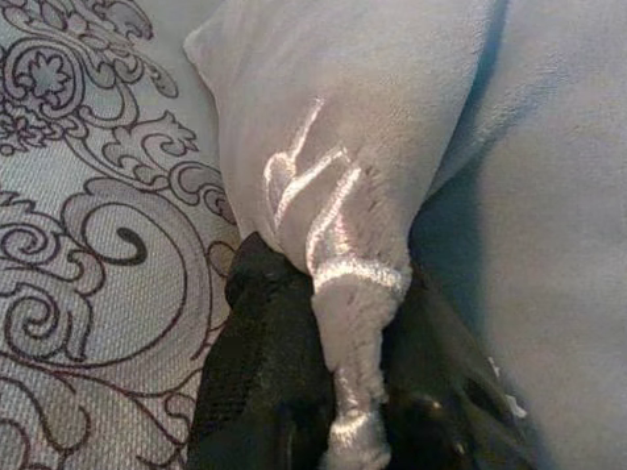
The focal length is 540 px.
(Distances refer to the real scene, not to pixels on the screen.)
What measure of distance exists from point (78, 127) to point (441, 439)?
149mm

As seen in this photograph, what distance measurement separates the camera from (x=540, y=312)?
3.79 inches

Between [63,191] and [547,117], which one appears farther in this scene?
[63,191]

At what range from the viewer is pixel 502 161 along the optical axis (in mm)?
103

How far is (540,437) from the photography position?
0.289ft

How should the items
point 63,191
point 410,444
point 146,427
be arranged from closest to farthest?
point 410,444, point 146,427, point 63,191

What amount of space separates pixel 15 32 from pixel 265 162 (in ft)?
0.433

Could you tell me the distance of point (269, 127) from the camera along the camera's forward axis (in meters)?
0.095

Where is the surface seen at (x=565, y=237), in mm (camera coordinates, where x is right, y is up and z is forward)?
(45, 0, 99)

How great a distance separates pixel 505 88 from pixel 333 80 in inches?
1.37

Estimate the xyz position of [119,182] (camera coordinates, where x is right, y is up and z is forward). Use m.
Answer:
(-0.058, 0.016, 0.160)

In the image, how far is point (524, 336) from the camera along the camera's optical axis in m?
0.096

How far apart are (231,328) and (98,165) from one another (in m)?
0.111

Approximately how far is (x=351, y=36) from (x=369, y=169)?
3.6cm

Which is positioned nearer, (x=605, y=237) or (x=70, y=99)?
(x=605, y=237)

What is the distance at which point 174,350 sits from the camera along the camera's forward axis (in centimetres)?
13.2

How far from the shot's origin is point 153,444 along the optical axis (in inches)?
4.49

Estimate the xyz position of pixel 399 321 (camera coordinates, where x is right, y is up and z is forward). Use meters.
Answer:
(0.011, -0.011, 0.068)

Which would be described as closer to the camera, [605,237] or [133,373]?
[605,237]

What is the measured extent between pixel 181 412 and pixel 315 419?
0.231 feet

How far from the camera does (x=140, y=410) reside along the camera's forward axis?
117mm

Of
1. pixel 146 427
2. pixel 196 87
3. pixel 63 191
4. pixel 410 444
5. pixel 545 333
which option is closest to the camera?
pixel 410 444

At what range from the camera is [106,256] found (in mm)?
139
